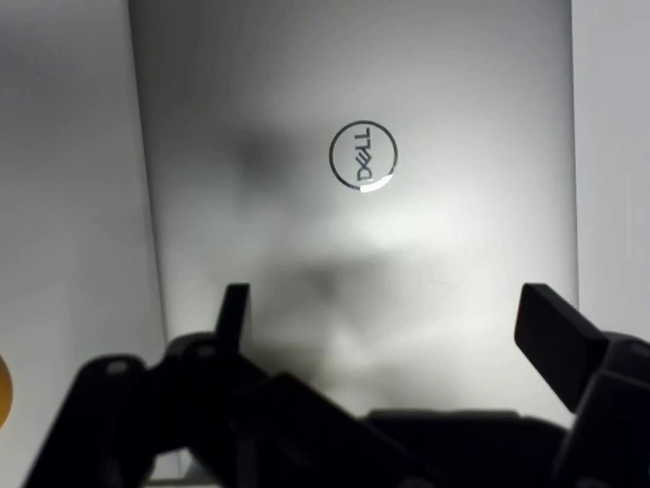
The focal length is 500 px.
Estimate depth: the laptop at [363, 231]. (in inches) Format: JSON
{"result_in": 10}
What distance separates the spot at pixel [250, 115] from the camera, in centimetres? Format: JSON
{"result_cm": 25}
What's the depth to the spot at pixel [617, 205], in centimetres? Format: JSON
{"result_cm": 29}
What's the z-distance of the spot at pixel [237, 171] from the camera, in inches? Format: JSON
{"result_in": 10}
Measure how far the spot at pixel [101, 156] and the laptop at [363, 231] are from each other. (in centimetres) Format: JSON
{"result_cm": 14}
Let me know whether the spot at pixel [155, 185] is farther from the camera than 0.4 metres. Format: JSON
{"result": false}
